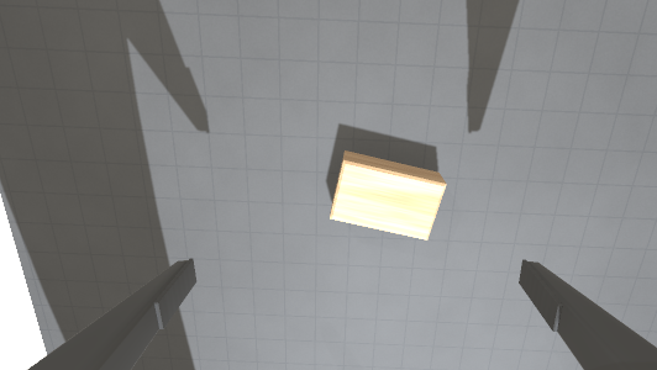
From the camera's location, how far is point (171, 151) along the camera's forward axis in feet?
0.582

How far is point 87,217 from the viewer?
192mm

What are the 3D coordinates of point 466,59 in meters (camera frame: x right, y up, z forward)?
(0.056, 0.051, 0.155)

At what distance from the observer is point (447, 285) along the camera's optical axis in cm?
19.1

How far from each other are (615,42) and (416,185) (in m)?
0.098

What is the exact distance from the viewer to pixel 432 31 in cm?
15.3

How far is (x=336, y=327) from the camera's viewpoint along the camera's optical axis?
204 millimetres

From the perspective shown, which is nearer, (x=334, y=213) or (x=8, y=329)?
(x=334, y=213)

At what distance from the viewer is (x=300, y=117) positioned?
0.168 meters

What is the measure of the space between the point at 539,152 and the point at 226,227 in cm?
14.7

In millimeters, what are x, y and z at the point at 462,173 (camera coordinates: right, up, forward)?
(61, 5, 171)

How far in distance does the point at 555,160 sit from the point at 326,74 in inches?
4.22

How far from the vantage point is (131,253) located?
0.197 m

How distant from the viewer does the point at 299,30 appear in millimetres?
156

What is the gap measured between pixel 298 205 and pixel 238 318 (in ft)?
0.241
